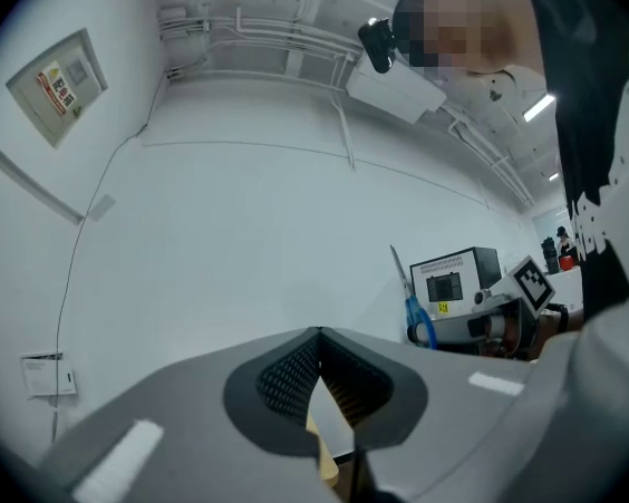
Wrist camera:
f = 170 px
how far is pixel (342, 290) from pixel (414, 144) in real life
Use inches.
79.9 in
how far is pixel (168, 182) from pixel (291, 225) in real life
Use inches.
33.7 in
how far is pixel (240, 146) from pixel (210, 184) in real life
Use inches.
15.2 in
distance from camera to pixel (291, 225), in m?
0.958 m
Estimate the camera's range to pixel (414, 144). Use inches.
66.0 in
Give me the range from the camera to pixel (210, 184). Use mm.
905 mm
